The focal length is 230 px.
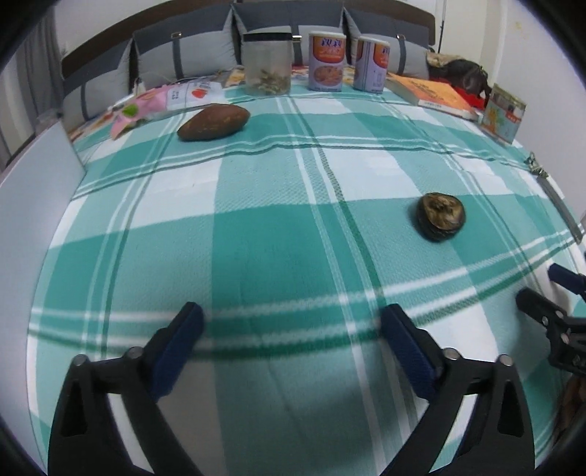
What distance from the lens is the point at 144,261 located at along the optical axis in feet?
0.435

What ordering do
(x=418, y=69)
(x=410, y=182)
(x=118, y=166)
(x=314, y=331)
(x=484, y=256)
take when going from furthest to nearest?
(x=418, y=69)
(x=118, y=166)
(x=410, y=182)
(x=484, y=256)
(x=314, y=331)

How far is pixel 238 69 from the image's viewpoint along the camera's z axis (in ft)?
2.803

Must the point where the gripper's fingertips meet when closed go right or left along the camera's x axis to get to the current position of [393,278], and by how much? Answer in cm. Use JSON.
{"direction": "right", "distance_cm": 6.2}

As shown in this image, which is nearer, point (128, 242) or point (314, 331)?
point (314, 331)

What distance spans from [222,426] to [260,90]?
42.9 cm

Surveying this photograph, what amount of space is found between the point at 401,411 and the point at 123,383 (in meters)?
0.119

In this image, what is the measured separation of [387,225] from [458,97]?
21.17 inches

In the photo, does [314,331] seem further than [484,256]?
No

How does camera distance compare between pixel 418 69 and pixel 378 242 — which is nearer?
pixel 378 242

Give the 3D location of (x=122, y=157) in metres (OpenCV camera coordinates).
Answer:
(-0.227, -0.114, 0.228)

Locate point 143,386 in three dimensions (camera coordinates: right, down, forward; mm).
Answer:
(-46, 45, 49)

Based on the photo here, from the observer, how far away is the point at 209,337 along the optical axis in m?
0.105

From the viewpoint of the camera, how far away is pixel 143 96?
0.280m

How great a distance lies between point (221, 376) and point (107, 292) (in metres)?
0.102

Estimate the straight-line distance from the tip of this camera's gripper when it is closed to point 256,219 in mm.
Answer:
60

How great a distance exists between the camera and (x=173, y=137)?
0.243 meters

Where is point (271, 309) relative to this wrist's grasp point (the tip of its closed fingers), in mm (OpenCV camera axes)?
(-9, 0, -16)

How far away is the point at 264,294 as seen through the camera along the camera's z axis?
0.120 m

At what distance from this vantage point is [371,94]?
0.347m

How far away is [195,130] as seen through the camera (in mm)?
215

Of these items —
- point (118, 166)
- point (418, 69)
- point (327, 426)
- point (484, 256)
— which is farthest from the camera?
point (418, 69)

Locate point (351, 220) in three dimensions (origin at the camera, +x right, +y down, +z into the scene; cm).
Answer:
(4.2, -1.5, 15.1)

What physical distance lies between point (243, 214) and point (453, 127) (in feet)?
1.297

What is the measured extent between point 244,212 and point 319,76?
1.065 feet

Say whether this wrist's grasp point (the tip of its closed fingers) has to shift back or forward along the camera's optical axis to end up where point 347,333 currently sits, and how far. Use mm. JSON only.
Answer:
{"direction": "back", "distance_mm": 25}

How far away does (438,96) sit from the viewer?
1.121 ft
